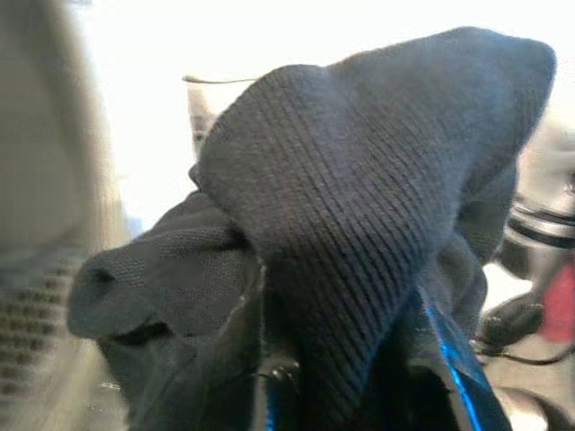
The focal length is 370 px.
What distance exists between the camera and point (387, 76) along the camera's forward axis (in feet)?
0.229

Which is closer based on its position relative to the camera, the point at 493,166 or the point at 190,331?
the point at 493,166

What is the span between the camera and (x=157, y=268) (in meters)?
0.108

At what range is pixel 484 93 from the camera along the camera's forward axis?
0.227 feet

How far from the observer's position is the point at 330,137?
0.198 feet

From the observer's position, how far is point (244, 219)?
0.204 ft

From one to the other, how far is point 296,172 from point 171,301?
6.8 centimetres

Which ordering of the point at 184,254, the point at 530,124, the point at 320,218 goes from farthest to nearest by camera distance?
the point at 184,254
the point at 530,124
the point at 320,218

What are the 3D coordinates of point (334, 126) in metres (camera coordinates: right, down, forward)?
(0.007, -0.015, 0.062)

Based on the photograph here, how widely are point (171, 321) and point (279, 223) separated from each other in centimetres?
6.5

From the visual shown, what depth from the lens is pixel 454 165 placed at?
0.063m

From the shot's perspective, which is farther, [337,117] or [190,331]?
[190,331]

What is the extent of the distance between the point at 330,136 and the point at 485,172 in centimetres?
3.6

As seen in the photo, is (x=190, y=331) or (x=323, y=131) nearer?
(x=323, y=131)

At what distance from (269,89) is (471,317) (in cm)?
10.5

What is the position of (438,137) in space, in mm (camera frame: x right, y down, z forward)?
(25, -13, 62)

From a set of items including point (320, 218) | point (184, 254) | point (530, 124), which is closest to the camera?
point (320, 218)

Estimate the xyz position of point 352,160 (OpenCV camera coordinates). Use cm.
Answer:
(1.0, -0.9, 6.0)

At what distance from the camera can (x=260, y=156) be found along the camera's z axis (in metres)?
0.062

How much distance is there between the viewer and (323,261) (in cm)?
5.6

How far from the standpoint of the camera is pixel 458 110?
0.215 feet
